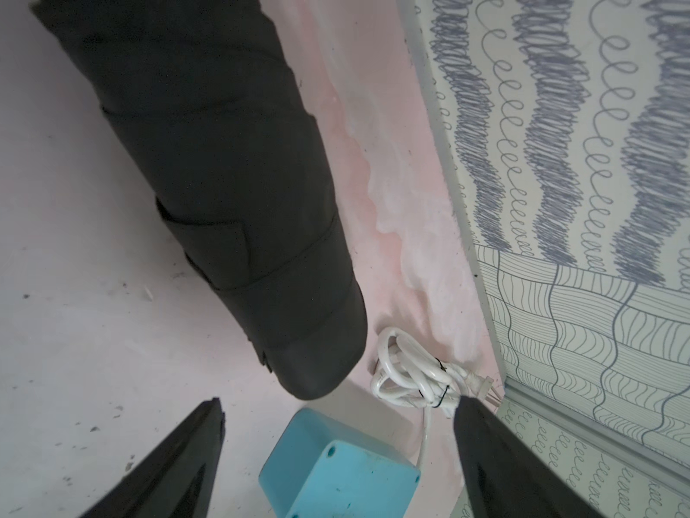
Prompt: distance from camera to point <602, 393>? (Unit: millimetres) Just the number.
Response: 417

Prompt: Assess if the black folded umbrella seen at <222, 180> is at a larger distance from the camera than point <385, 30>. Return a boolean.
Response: false

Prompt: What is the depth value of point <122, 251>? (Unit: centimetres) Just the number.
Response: 10.4

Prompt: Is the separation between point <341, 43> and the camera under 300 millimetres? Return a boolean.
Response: true

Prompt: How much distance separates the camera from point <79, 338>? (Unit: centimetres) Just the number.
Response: 10.2

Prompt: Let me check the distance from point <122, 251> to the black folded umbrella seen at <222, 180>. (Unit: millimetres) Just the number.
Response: 54

